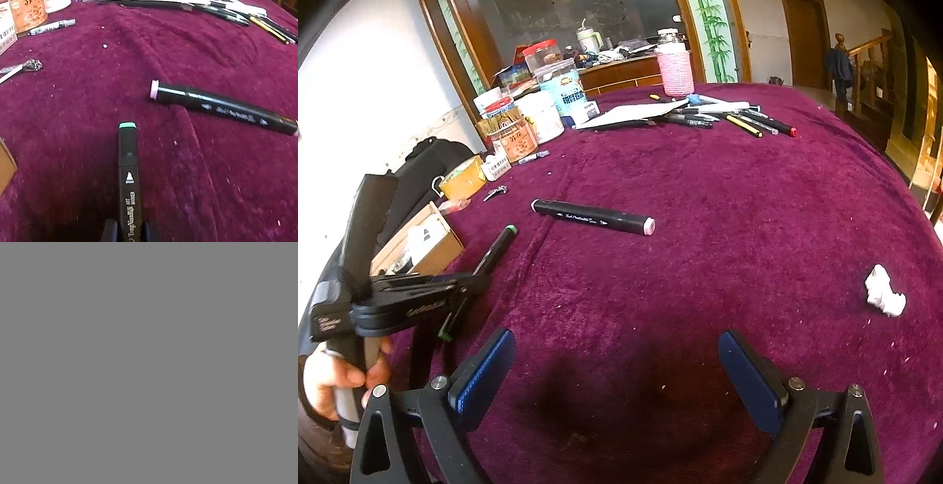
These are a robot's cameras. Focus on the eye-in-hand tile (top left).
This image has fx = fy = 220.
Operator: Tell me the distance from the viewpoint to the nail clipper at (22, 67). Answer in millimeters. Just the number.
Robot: 211
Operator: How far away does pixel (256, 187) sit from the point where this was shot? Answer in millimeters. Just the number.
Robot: 144
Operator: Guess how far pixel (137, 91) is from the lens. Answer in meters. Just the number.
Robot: 0.198
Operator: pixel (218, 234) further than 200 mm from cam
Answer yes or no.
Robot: no
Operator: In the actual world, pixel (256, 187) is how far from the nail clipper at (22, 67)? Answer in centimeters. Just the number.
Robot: 25.4
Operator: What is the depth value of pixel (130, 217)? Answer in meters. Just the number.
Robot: 0.109
